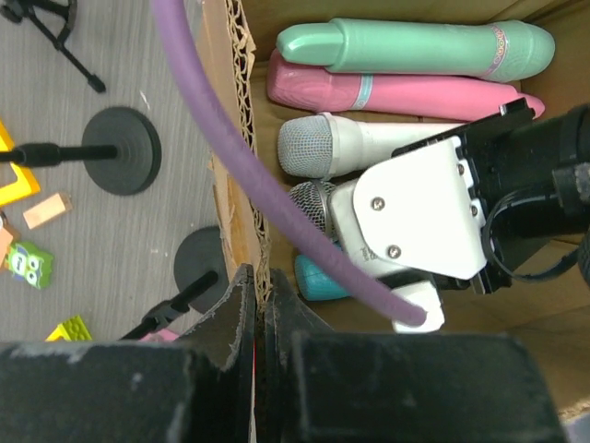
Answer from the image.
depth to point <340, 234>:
16.3 cm
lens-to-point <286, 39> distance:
24.9 cm
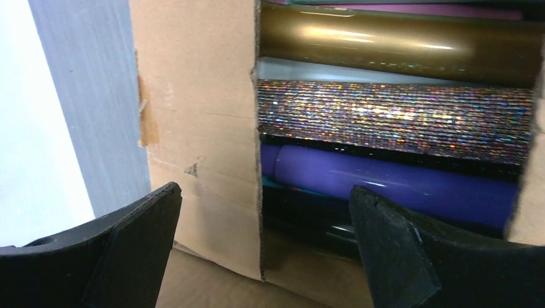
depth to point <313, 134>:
17.8 cm
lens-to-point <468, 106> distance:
14.2 cm
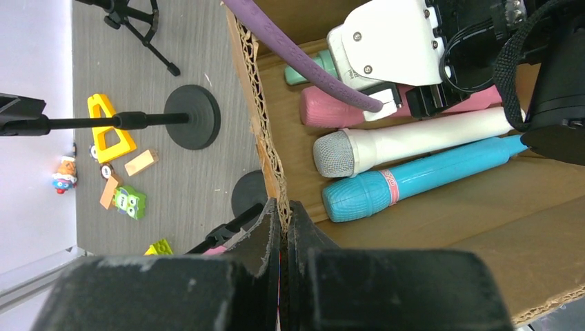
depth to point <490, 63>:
19.9 cm
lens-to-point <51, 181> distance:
62.9 cm
